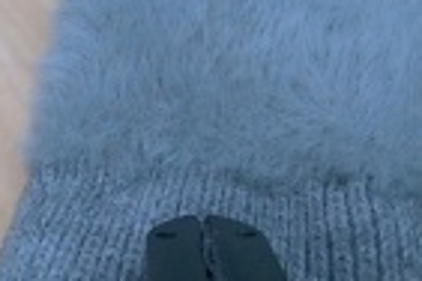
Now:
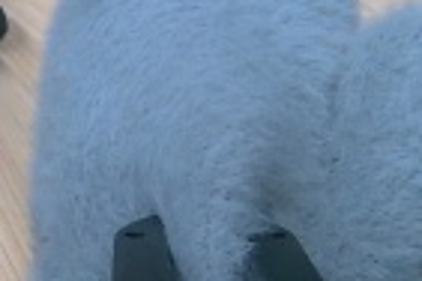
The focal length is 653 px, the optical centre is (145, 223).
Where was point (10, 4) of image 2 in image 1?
out of view
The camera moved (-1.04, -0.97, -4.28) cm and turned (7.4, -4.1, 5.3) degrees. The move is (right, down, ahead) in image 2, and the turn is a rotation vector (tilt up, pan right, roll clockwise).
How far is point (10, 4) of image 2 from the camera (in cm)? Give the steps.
Match in image 1: out of view, so can't triangulate
Estimated depth ≈ 28.8 cm
